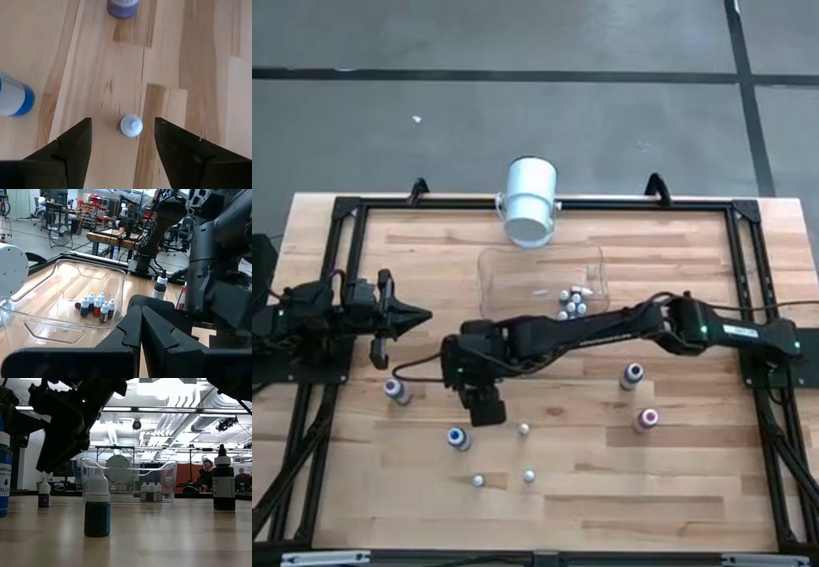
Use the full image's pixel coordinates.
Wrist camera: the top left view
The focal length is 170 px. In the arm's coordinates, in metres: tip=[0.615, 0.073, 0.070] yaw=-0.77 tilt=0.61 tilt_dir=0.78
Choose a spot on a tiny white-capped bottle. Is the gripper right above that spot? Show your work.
Tiny white-capped bottle: pixel (132, 126)
Where the gripper would land: (121, 126)
Gap right in the image ~ 0.008 m
Gap up in the image ~ 0.001 m
Image right, in the arm's axes = (cos(yaw), sin(yaw)) = (cos(-0.77), sin(-0.77)) = (0.718, -0.696)
Image up, in the arm's axes = (-sin(yaw), cos(yaw)) = (0.696, 0.718)
Move = gap right * image right + gap up * image up = 0.008 * (0.718, -0.696) + 0.001 * (0.696, 0.718) = (0.006, -0.005) m
Target = tip + move = (0.615, 0.073) + (0.006, -0.005) = (0.621, 0.068) m
Distance to move = sqrt(0.006**2 + (-0.005)**2) = 0.008 m
Lined up (within 0.02 m)? 0.008 < 0.02, so yes
